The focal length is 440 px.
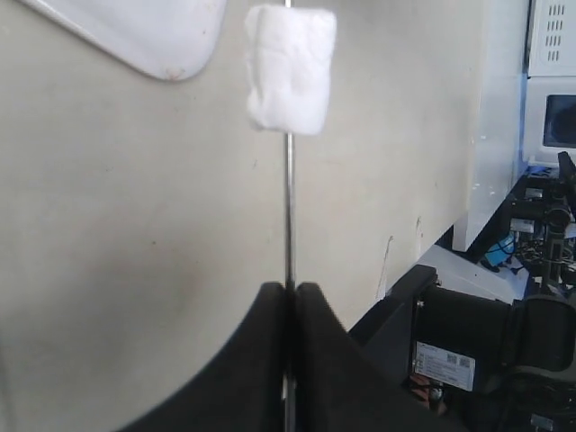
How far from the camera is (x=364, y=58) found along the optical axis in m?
0.36

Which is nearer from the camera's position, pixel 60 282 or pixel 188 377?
pixel 60 282

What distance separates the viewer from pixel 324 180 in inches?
12.61

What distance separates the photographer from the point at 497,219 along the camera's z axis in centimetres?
143.1

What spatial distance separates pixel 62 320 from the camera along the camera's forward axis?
0.16m

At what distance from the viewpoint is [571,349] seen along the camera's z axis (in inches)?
16.64

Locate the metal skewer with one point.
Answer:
(290, 208)

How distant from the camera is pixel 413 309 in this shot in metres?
0.48

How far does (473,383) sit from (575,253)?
113.9 cm

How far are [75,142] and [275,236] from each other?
141mm

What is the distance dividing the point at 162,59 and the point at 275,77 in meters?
0.10

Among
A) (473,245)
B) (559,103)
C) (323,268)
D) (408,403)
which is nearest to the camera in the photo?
(408,403)

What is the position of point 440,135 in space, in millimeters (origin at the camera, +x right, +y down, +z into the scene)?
(208, -82, 600)

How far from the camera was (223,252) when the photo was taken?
229 millimetres

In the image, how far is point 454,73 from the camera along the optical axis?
0.64 meters

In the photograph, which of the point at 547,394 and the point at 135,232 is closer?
the point at 135,232

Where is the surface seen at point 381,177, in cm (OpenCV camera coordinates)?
(9.0, -1.7, 42.1)

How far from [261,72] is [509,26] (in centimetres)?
116.5
